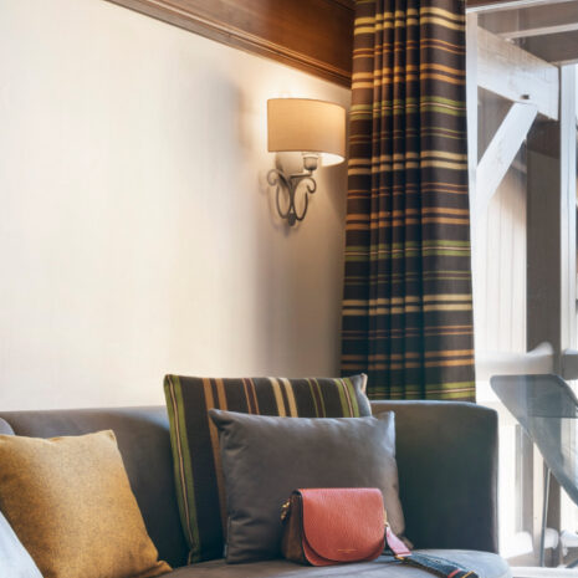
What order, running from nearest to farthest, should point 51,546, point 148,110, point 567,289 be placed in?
point 51,546, point 148,110, point 567,289

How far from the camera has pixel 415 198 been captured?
4486 mm

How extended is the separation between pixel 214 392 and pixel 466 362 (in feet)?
4.65

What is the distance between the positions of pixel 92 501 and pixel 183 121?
1.58m

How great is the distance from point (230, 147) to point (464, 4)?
3.68ft

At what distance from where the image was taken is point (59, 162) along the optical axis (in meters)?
3.39

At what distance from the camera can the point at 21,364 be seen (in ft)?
10.6

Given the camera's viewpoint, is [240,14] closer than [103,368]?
No

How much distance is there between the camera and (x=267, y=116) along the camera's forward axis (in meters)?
4.22

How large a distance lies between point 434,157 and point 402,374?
0.77 metres

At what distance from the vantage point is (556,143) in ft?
14.8

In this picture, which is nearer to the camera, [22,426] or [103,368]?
[22,426]

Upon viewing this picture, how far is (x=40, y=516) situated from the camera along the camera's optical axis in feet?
8.30

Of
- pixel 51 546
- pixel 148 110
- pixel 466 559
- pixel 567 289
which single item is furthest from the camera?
pixel 567 289

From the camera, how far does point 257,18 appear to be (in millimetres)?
4264

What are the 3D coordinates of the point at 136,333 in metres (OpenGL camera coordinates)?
(-0.45, -0.13, -3.66)

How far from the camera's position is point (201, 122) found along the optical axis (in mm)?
3985

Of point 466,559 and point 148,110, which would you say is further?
point 148,110

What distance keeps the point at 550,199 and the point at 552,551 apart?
4.10 ft

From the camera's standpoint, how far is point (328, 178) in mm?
4685

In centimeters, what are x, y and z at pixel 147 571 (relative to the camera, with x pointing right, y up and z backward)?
(-32, -64, -280)

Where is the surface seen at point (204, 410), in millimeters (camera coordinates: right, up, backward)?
(-217, -313, -3191)

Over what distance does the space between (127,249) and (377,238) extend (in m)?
1.21
